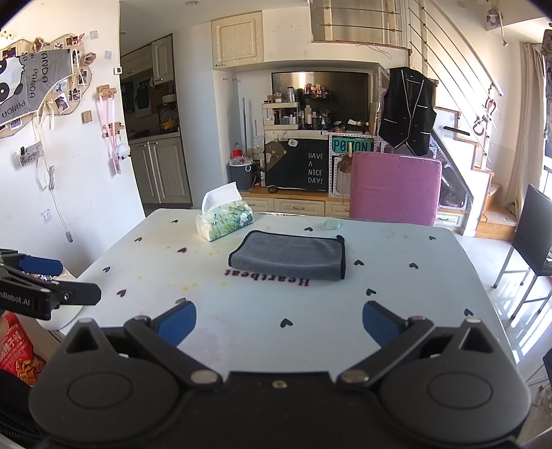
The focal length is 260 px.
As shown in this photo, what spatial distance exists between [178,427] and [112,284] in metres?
0.743

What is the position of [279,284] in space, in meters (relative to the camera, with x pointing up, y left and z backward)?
(-0.109, 0.006, -0.615)

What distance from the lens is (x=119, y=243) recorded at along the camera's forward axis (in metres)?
0.807

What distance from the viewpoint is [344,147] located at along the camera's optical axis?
6.694 feet

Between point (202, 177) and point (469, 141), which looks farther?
point (202, 177)

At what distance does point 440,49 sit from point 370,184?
1.373 meters

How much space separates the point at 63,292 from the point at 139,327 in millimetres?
127

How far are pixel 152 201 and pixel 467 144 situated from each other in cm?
343.3

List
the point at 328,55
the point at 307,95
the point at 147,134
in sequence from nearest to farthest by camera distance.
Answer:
1. the point at 328,55
2. the point at 307,95
3. the point at 147,134

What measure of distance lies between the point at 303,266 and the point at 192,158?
2.203m

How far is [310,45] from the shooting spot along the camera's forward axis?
160.3cm

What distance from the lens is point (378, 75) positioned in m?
1.643

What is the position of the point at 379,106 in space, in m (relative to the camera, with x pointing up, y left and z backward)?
(1.082, -0.798, -1.785)

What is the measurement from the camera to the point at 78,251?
0.995 meters

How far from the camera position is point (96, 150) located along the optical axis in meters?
1.032

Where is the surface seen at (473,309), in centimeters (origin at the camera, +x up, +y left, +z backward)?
(-17.1, -46.2, -47.3)

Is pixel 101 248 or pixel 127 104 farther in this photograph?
pixel 127 104

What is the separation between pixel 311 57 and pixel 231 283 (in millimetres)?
1906

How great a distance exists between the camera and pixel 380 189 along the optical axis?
74.57 inches

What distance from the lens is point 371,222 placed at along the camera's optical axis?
86.0 centimetres

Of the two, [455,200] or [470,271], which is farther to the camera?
[455,200]

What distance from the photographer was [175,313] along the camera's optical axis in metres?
0.105

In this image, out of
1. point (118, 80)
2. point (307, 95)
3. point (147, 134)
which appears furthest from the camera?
point (147, 134)
